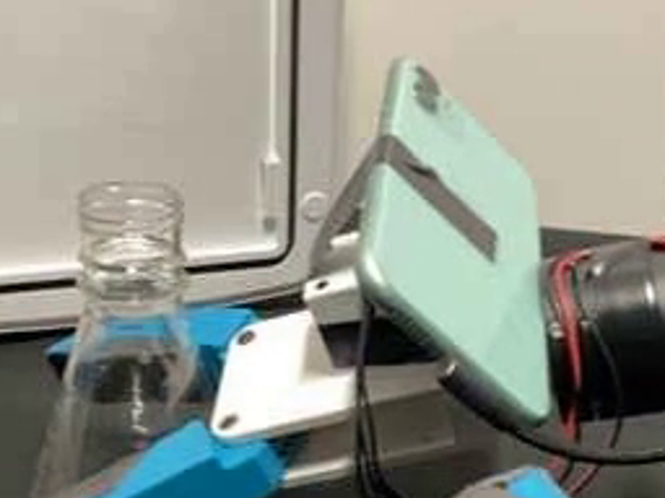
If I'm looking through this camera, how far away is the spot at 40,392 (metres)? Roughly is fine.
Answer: 0.57 metres
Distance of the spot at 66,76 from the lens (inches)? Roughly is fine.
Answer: 24 inches
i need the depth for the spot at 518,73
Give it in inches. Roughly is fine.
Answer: 33 inches
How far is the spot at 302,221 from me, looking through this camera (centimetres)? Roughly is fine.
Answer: 69 centimetres
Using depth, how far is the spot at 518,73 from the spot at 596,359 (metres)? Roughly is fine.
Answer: 0.48 metres
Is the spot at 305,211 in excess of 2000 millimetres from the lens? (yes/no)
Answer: No
